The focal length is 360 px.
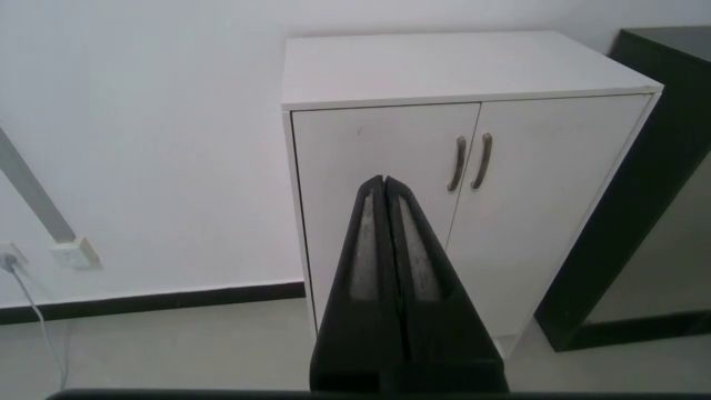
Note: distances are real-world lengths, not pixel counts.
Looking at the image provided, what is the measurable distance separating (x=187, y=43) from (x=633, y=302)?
1.263 m

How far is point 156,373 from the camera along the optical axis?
1067 millimetres

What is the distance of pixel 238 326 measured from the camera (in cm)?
117.6

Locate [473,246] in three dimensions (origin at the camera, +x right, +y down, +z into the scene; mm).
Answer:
(241, 84, 737)

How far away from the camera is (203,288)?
1182 mm

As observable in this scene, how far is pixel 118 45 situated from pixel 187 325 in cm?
85.2

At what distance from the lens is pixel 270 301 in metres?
1.239

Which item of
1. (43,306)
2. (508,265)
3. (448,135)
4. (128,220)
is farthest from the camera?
(43,306)

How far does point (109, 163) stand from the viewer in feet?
2.790

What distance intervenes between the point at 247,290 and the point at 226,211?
1.113ft

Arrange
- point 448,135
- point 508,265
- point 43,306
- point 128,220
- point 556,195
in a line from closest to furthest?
1. point 448,135
2. point 556,195
3. point 508,265
4. point 128,220
5. point 43,306

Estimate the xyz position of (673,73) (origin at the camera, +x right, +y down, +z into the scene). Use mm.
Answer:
(609, -250, 690)

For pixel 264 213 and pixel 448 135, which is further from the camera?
pixel 264 213

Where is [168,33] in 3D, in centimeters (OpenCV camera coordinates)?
(-35.7, -32.7, 69.3)

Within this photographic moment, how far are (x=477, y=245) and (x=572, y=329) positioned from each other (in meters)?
0.563

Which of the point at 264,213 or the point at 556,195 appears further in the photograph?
the point at 264,213

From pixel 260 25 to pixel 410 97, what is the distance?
0.390 m

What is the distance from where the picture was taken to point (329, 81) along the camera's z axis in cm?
53.0

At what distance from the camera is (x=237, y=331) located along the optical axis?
1.164 m

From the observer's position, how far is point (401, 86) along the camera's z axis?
523 millimetres

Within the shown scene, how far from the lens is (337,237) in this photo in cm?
65.5

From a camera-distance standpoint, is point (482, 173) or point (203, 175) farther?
point (203, 175)

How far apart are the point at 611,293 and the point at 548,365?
33.4cm
